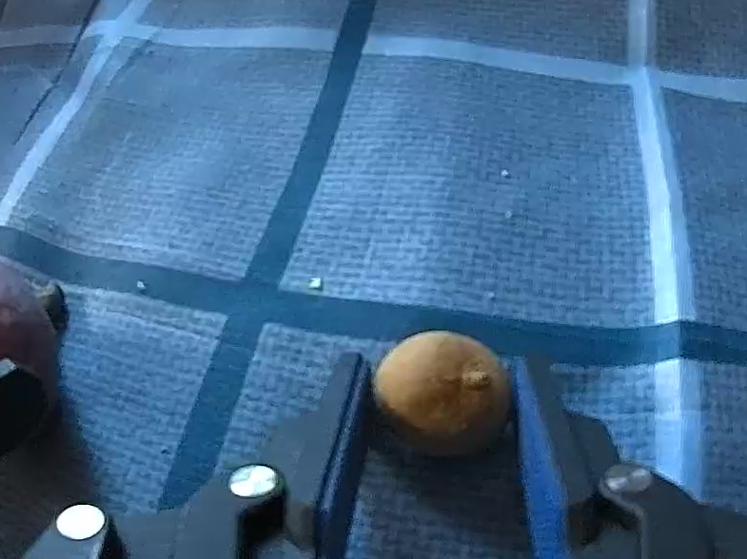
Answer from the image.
Edge to edge, the small yellow-brown fruit spans 0.026 metres.
